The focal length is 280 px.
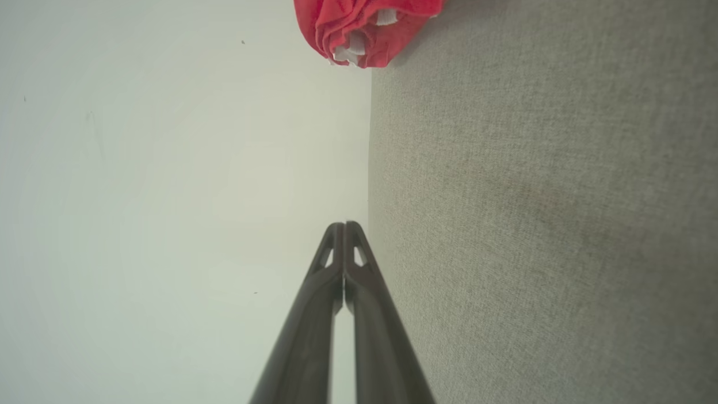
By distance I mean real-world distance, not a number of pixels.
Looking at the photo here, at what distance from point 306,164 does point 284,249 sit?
0.202m

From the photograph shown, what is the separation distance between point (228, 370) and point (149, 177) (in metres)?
0.520

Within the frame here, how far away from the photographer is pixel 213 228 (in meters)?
0.592

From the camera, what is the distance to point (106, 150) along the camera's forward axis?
511mm

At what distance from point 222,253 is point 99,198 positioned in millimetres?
253

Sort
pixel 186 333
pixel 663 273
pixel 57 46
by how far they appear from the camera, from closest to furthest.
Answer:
pixel 663 273, pixel 57 46, pixel 186 333

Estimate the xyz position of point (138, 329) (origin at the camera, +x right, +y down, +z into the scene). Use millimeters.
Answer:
(-517, 297, 614)

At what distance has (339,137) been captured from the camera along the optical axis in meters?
0.602

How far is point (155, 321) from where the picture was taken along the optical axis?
2.028ft

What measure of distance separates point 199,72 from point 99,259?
43.9 centimetres

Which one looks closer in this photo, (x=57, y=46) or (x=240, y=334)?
(x=57, y=46)

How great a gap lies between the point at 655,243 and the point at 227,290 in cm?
70.9

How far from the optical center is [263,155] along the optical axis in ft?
1.892

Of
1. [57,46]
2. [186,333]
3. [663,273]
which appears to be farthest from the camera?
[186,333]

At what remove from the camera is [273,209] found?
2.000ft

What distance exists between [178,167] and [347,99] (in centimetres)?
36.1

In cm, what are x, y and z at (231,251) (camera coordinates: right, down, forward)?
(-28.6, 11.1, 61.4)

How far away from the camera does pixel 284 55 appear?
53.9 centimetres

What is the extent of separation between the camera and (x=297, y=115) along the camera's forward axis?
22.48 inches

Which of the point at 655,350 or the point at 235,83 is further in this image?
the point at 235,83

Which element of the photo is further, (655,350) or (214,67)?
(214,67)

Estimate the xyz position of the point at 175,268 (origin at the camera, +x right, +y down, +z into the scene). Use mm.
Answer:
(-405, 146, 597)

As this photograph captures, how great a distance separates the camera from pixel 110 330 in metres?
0.601
